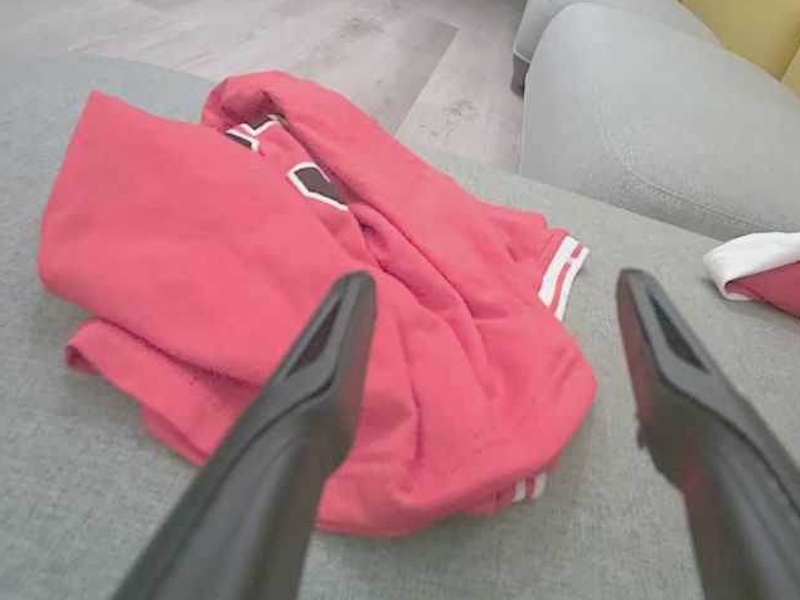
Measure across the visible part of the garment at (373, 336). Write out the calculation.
Actual size ≈ 18.9 cm
Endpoints: (62, 167), (565, 441)
Size in pixels = √((565 - 62)² + (441 - 167)²) = 573 px
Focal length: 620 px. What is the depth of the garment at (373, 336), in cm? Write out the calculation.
Distance from the camera = focal length · actual size / size in pixels = 620 · 18.9 / 573 = 20.5 cm
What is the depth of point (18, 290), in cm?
20.2
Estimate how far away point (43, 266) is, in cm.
18.2
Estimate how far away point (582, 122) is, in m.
0.790
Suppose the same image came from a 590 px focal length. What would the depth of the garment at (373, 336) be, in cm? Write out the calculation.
Distance from the camera = focal length · actual size / size in pixels = 590 · 18.9 / 573 = 19.5 cm
